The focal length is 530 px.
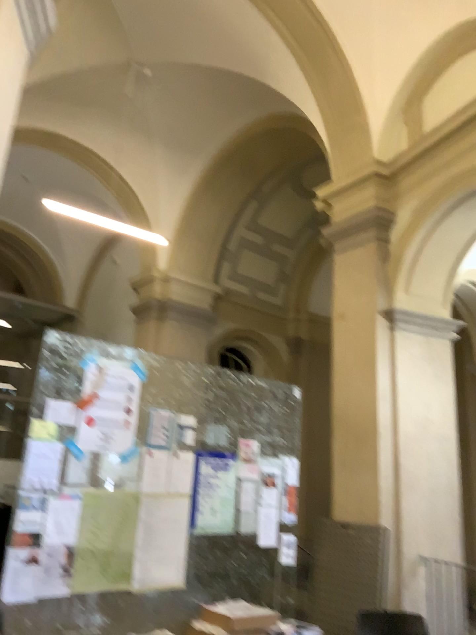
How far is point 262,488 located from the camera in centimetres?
450

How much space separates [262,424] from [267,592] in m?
1.31

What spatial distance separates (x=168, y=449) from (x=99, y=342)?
37.4 inches

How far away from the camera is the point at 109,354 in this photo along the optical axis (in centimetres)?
382

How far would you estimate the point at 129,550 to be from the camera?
360 centimetres

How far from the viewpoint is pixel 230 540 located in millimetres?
4188

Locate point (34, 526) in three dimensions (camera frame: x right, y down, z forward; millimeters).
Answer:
(-1247, 1282, 3242)

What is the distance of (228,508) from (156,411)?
1.02m

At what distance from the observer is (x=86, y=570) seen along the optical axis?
3.40 m

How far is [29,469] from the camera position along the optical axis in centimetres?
331

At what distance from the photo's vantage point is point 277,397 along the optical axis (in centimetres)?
481

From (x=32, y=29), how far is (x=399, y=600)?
4.34 m

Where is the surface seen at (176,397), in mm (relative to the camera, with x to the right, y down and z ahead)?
(-487, 627, 4109)

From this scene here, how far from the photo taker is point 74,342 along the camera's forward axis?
3676 millimetres

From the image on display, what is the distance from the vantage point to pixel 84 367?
3.63 m

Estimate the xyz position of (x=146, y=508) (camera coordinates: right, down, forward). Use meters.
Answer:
(-0.66, 1.36, 3.75)
